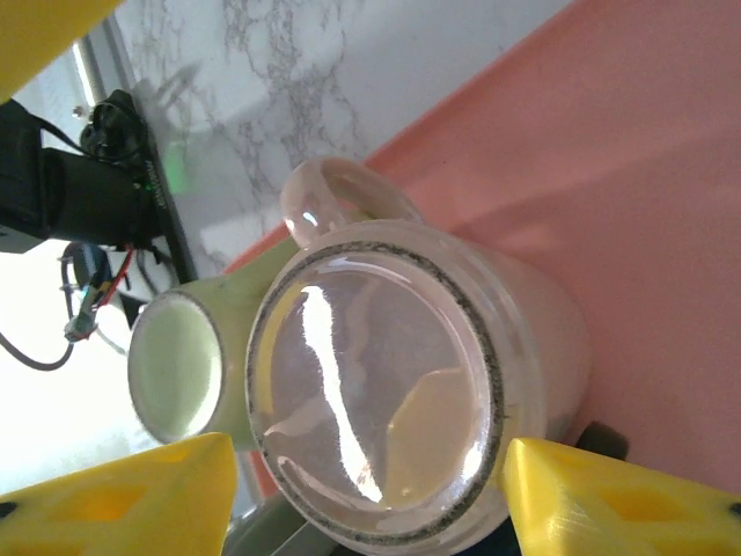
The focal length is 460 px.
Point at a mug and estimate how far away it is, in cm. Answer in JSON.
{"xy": [410, 348], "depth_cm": 10.5}
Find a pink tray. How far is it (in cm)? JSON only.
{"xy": [585, 159], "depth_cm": 19.3}
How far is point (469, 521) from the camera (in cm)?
9.8
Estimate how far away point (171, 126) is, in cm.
34.5
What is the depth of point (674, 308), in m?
0.174
